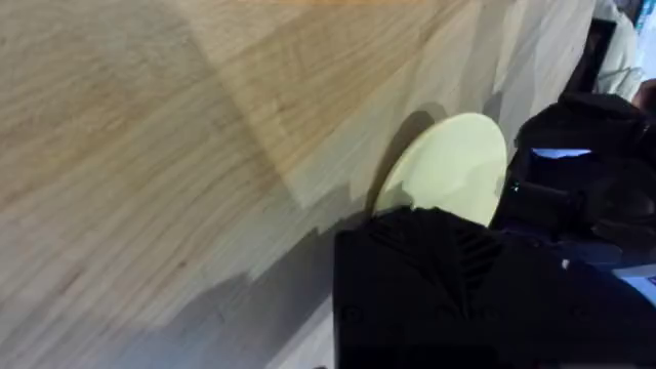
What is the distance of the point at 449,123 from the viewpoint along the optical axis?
192mm

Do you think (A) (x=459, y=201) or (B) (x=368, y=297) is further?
(A) (x=459, y=201)

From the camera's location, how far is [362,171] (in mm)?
175

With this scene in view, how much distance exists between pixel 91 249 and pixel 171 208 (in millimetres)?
21

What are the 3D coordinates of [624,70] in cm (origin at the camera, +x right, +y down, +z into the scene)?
(98.1, -38.6, 122.1)

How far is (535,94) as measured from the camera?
47.0cm

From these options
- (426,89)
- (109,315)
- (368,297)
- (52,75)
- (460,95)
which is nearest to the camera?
(52,75)

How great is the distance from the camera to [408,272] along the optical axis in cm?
14.1

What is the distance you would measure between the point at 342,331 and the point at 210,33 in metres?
0.097

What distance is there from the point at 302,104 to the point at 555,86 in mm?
592

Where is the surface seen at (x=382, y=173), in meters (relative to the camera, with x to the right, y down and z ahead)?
(0.029, -0.007, 0.184)

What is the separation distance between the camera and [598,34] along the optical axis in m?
1.236

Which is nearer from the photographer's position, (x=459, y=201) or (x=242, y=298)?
(x=242, y=298)

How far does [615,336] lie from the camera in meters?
0.102

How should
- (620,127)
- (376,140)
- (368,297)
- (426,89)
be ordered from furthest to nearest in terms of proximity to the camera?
(620,127)
(426,89)
(376,140)
(368,297)

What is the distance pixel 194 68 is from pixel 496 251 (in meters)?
0.135

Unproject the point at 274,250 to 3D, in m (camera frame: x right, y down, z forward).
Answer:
(-0.019, 0.023, 0.139)

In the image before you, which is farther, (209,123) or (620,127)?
(620,127)

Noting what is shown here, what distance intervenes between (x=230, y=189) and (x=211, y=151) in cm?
1.4

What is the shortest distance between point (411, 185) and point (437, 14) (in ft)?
0.289

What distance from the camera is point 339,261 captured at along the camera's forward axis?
149 millimetres

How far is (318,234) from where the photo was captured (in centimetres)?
16.1

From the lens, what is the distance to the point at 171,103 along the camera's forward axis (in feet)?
0.301
